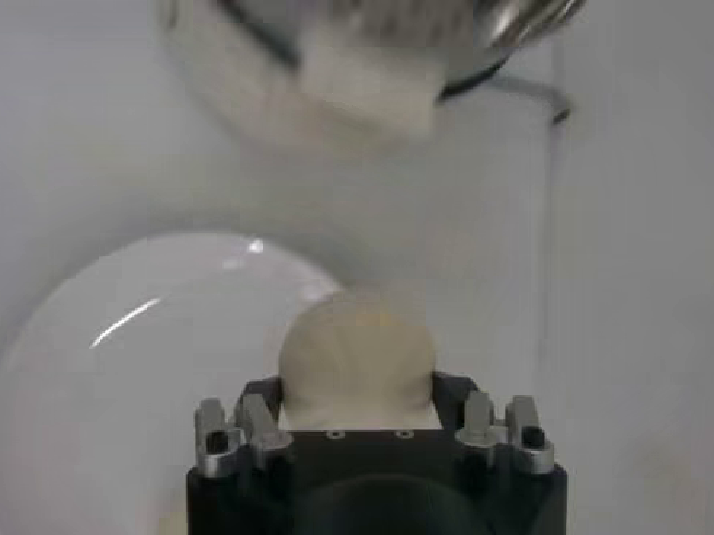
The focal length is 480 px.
which is deeper the spot at (194, 294) or the spot at (690, 44)
A) the spot at (194, 294)
B) the spot at (690, 44)
B
Find the distance between the spot at (518, 255) and the camera.
A) 21.3 inches
B) 37.7 inches
A
please estimate depth for the spot at (669, 454)
A) 15.9 inches
B) 31.3 inches
A
Of the spot at (598, 272) and the spot at (642, 509), which lies nearer to the camera?
A) the spot at (598, 272)
B) the spot at (642, 509)
B
Taking depth into account, what's the distance between the spot at (518, 255) and the spot at (642, 509)?
A) 10.4 inches
B) 16.8 inches
C) 27.2 inches
A
distance from camera to the spot at (621, 441)?
A) 17.5 inches
B) 68.8 inches
C) 34.7 inches
D) 136.4 inches
A
Quick check: how far is the spot at (690, 44) from the spot at (669, 454)?
A) 28.9 inches
B) 7.5 inches
C) 14.7 inches
C
